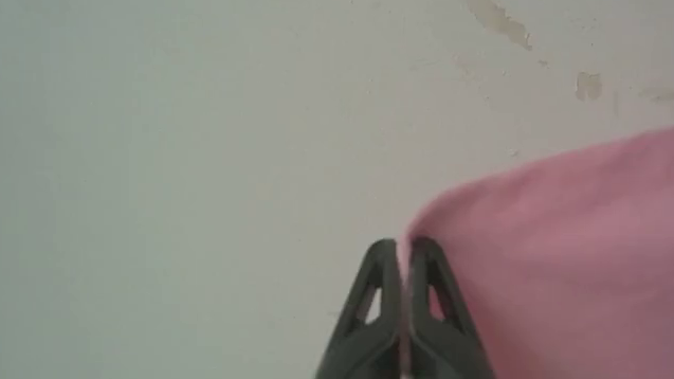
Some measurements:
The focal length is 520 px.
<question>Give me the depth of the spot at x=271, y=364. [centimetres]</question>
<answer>Around 25.3 centimetres</answer>
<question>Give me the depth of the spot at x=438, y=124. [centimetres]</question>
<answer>Around 24.3 centimetres</answer>
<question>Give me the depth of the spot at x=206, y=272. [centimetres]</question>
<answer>Around 25.5 centimetres</answer>
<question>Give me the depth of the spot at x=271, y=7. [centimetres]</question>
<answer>Around 24.3 centimetres</answer>
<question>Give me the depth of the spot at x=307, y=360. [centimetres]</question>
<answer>Around 25.2 centimetres</answer>
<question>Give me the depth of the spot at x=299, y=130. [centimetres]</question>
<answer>Around 25.0 centimetres</answer>
